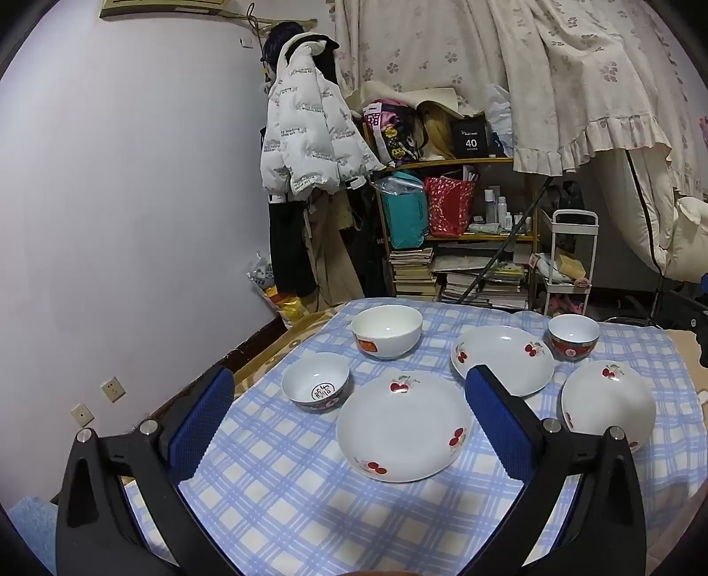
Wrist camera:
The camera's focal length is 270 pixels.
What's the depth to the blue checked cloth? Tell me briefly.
27.8 cm, roughly.

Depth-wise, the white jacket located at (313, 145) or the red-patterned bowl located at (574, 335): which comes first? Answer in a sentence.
That would be the red-patterned bowl.

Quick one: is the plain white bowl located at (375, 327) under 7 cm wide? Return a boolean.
false

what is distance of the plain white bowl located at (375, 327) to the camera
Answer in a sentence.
The depth is 55.5 cm.

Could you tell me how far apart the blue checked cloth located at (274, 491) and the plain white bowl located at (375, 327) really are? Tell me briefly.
Straight line: 36.7 cm.

